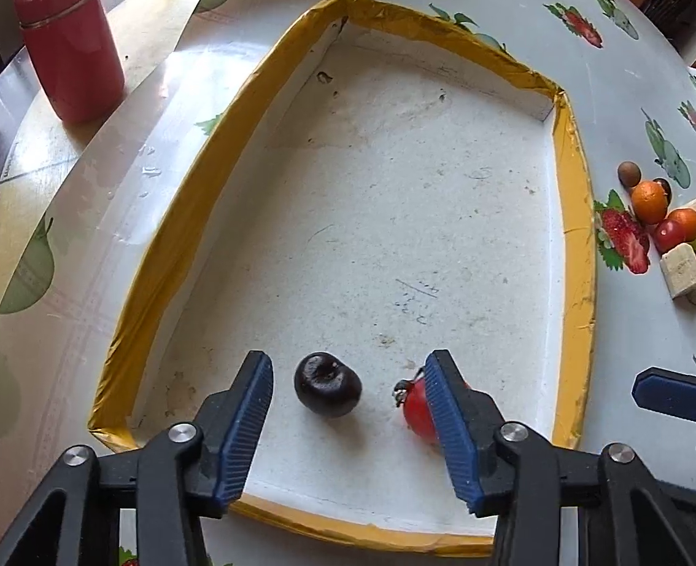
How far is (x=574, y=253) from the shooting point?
0.18 metres

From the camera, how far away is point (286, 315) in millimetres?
172

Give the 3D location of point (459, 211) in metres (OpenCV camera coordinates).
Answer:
(0.065, -0.041, 0.210)

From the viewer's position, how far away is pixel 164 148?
199mm

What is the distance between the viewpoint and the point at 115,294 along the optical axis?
16.2 cm

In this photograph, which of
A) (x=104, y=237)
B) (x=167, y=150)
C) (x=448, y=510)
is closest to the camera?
(x=448, y=510)

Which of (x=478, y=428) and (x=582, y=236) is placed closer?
(x=478, y=428)

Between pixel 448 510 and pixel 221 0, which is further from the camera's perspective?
pixel 221 0

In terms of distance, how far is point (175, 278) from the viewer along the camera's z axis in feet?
0.47

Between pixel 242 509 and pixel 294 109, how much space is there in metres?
0.21

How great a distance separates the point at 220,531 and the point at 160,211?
0.538 ft

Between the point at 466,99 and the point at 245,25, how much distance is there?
18.6 centimetres

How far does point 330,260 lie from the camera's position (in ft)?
0.61

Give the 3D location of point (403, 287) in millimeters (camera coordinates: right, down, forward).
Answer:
(28, 3, 187)

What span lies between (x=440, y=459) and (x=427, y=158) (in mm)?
171

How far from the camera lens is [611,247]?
227 mm

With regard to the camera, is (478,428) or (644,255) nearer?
(478,428)

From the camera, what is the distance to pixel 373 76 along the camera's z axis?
0.24 m

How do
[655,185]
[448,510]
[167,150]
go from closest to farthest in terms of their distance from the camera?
[448,510] < [167,150] < [655,185]

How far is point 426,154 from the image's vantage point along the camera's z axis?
0.22m

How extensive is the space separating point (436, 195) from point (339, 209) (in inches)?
2.33

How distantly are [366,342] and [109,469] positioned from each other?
0.12 meters

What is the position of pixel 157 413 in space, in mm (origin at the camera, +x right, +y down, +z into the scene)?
(-83, 58, 144)
